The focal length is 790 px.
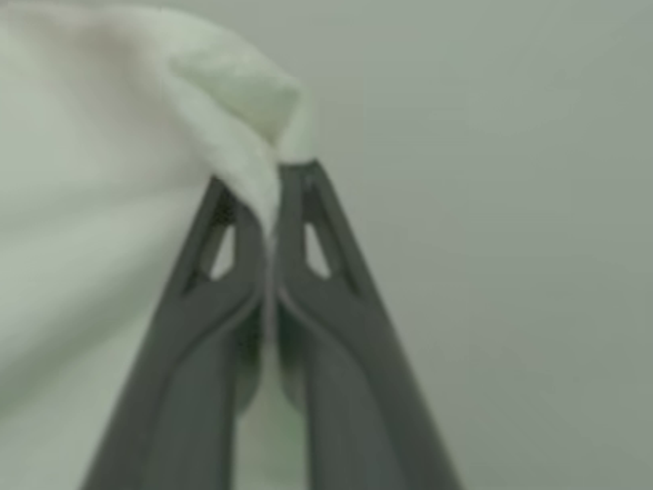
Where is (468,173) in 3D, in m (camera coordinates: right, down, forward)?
(0.045, -0.023, 0.254)

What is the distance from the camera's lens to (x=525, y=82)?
0.780 feet

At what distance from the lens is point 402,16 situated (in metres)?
0.23

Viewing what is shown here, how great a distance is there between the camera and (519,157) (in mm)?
252

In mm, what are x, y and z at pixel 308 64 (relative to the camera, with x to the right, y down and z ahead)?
(-5, -55, 232)

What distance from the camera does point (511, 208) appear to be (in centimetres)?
26.2

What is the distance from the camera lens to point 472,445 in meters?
0.32

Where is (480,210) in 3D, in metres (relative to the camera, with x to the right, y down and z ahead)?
(0.050, -0.012, 0.262)

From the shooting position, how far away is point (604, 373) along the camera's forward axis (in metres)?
0.30

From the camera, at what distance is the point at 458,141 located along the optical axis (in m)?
0.25

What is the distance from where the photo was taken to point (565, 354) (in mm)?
296

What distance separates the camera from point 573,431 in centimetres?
31.6
